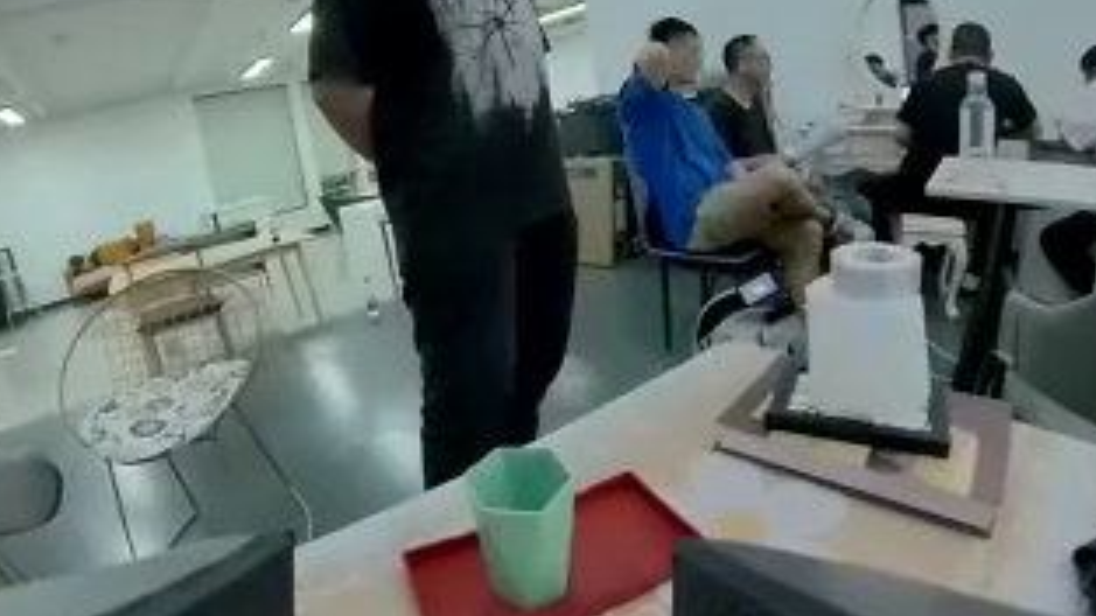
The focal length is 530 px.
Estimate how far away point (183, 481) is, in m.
1.62
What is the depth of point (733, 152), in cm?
215.5
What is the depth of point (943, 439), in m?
0.31
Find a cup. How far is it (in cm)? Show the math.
Pixel: (523, 523)
Edge pixels: (482, 538), (571, 516)
Apparent span = sqrt((571 - 482)^2 + (538 - 516)^2) = 92 px
Actual span ≈ 5.4 cm
Depth = focal length * actual span / apparent span = 530 * 5.4 / 92 = 31.1 cm
